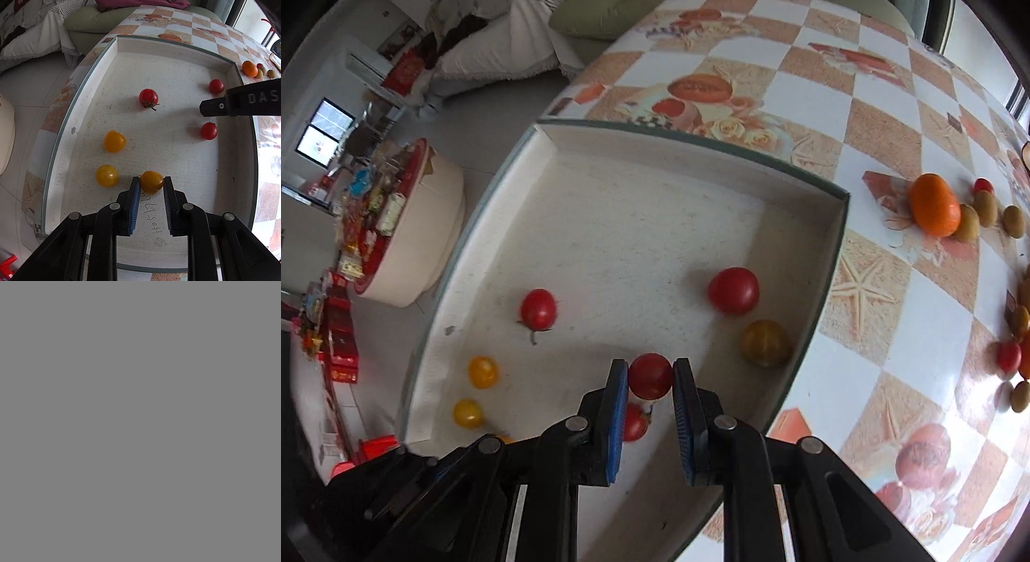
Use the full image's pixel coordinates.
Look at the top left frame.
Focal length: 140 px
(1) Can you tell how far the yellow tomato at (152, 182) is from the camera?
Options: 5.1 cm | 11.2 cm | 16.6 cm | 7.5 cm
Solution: 11.2 cm
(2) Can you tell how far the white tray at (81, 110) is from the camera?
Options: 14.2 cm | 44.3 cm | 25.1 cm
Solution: 14.2 cm
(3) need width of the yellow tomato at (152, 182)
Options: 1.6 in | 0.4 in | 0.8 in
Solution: 0.8 in
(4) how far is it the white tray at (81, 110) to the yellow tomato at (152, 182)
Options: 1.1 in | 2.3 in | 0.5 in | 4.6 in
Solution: 4.6 in
